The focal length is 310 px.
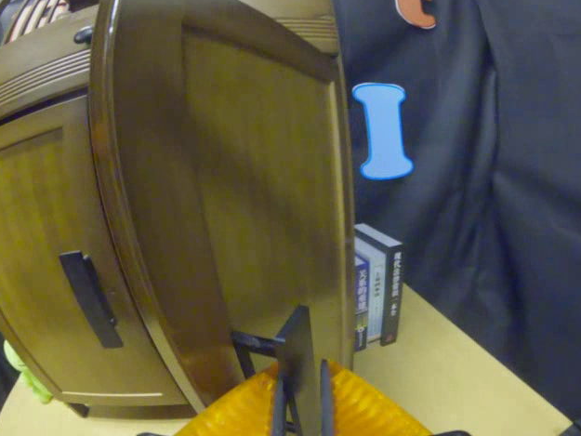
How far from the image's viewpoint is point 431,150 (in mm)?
689

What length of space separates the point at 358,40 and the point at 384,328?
743 millimetres

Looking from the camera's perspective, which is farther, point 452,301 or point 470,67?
point 452,301

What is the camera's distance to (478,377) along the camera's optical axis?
0.357 m

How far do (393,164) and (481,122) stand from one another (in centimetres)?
34.5

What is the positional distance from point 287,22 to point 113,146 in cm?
25.6

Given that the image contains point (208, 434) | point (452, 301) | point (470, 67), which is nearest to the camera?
point (208, 434)

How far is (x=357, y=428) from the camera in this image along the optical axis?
7.5 centimetres

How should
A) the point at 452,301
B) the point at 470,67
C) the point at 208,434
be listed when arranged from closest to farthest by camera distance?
the point at 208,434
the point at 470,67
the point at 452,301

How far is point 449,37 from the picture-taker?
24.85 inches

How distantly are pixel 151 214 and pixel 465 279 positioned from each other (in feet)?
3.174

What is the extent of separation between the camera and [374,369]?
44.7 centimetres

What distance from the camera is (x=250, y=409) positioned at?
0.089 metres

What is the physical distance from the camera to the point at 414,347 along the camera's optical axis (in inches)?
19.11

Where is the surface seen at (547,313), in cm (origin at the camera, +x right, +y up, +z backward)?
(70.3, -27.7, -54.4)

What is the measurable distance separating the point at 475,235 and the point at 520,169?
0.895 feet

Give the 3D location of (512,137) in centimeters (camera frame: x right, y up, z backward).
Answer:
(61.4, 27.5, -63.7)

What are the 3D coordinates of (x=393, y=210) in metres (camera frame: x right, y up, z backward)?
(0.260, 0.024, -0.719)

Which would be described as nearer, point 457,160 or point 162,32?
point 162,32

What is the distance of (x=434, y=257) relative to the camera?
2.567ft

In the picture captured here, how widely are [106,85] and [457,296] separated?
1.025m

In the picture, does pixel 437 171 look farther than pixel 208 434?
Yes

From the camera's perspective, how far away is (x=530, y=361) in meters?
0.570
